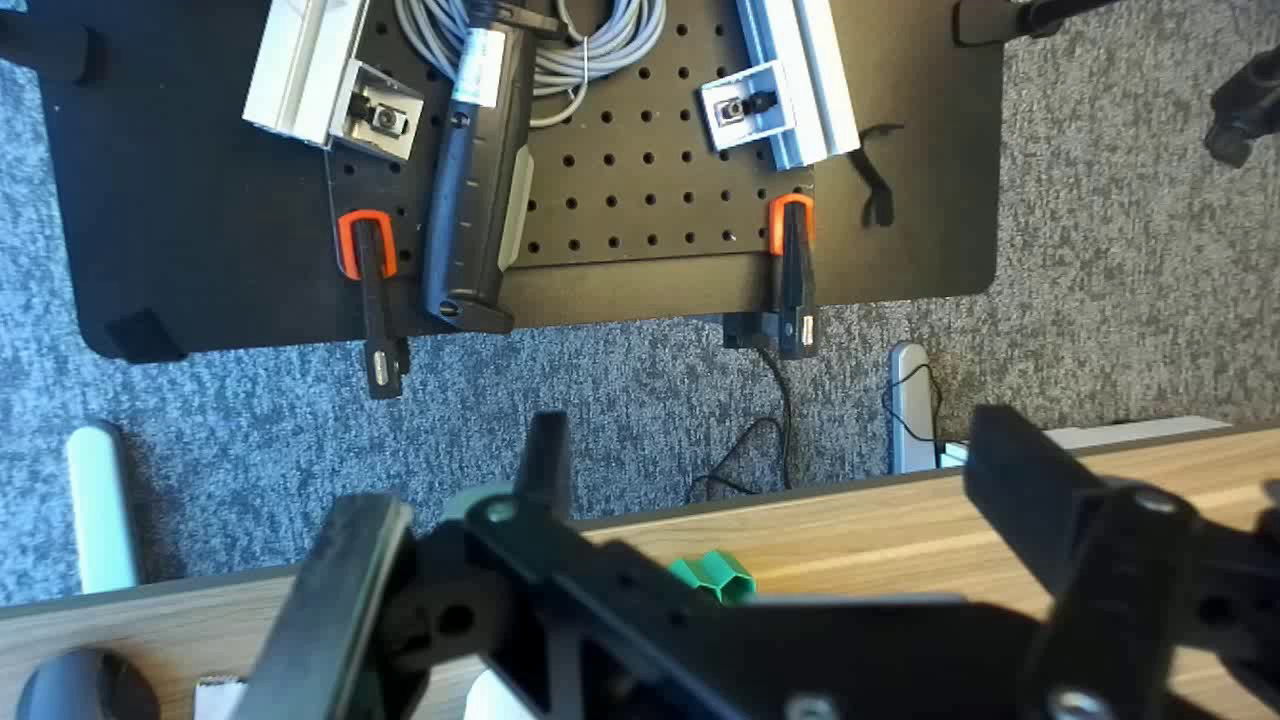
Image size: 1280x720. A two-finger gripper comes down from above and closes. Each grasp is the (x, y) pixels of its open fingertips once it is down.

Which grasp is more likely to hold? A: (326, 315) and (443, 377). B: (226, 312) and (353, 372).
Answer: A

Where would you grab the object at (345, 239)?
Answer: [[346, 307], [409, 300]]

